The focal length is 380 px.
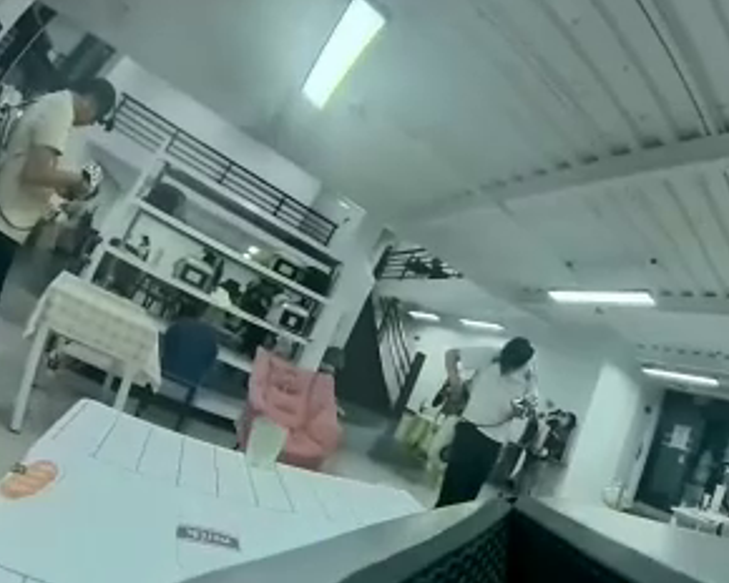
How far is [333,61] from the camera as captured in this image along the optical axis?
2.21m

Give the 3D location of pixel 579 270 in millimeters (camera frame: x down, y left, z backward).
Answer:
(-280, -2378, -3805)

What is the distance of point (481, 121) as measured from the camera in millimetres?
2585

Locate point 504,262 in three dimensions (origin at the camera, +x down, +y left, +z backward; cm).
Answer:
(-39.7, -176.4, -467.5)

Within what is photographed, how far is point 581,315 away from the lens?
15.116 feet

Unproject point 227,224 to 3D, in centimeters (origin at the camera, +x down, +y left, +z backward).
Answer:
(-137.8, 288.0, -830.0)

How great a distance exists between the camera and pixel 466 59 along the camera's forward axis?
7.016ft

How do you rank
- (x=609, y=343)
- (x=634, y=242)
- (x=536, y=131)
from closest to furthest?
1. (x=536, y=131)
2. (x=634, y=242)
3. (x=609, y=343)

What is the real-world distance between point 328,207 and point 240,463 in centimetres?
1007.1

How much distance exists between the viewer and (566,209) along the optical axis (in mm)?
2957

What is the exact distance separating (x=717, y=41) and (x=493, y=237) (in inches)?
124.69

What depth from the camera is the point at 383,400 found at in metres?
6.65

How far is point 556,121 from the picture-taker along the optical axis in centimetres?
216.7

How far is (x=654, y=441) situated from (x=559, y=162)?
14.233ft

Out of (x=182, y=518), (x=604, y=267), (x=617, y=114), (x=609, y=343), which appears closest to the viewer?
(x=182, y=518)

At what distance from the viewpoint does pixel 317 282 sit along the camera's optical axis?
12.854ft

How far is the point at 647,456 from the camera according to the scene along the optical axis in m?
4.00

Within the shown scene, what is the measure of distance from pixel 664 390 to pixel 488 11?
5.22 metres

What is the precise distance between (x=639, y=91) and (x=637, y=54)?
0.806 feet

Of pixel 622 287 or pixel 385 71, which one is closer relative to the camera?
pixel 385 71

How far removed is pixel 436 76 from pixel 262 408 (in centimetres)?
240.7

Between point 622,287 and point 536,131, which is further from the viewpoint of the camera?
point 622,287

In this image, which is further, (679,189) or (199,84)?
(199,84)
